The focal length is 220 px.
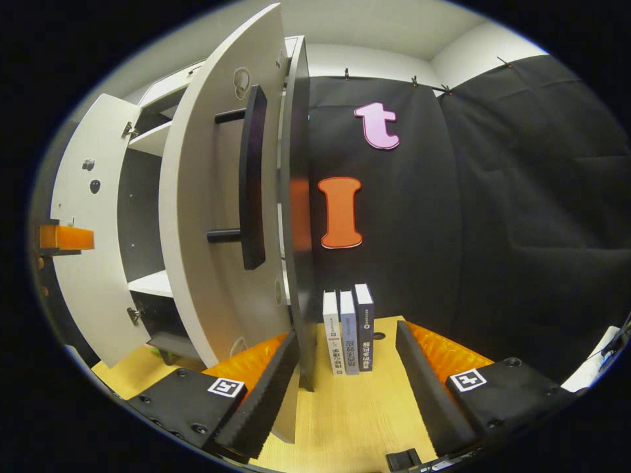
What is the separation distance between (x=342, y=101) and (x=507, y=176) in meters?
0.822

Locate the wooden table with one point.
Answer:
(352, 414)

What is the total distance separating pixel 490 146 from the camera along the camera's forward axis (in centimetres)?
58.3

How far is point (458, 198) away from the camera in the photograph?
772 millimetres

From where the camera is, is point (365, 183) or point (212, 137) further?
point (365, 183)

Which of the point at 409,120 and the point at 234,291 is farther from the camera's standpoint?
the point at 409,120

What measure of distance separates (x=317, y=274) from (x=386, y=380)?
0.534 meters

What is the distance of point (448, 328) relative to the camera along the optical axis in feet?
2.716

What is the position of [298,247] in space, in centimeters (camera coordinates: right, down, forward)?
(-3.4, 2.3, 40.0)

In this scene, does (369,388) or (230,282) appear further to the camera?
(369,388)

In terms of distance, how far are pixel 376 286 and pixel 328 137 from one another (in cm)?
75.5

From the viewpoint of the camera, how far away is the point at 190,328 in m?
0.103

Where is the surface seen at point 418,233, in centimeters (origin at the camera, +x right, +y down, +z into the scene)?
(43.2, -1.6, 80.9)

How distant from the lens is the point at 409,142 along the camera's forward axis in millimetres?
780

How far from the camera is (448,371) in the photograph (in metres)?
0.064

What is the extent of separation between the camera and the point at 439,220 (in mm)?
793

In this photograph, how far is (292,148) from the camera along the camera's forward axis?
35.8 centimetres

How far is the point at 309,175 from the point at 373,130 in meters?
0.369
